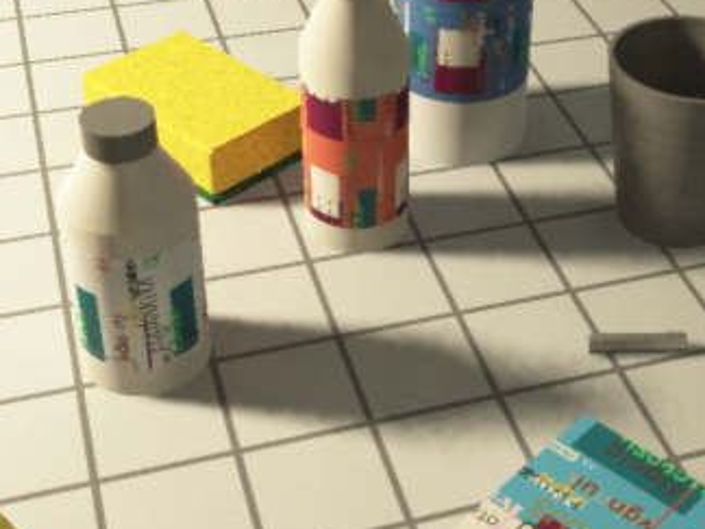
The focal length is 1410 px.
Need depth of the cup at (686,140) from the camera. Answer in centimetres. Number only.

64.8

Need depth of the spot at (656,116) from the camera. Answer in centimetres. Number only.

64.6

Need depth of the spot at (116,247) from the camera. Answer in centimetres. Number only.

57.4

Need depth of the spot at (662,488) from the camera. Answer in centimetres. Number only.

55.3

